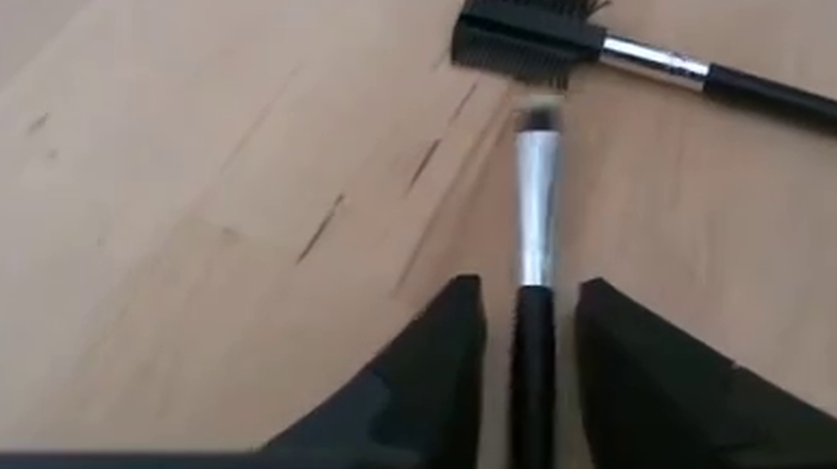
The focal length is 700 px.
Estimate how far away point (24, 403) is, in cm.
7.8
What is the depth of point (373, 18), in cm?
10.5
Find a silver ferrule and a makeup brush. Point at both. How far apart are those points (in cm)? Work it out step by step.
Silver ferrule: at (539, 143), depth ≈ 9.1 cm
Makeup brush: at (526, 35), depth ≈ 10.0 cm
Offset across the image ≈ 1.6 cm
Depth offset = 10.0 − 9.1 = 0.9 cm
Distance = √(offset across the image² + depth offset²) = √(1.6² + 0.9²) = 1.8 cm
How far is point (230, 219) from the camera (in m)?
0.09
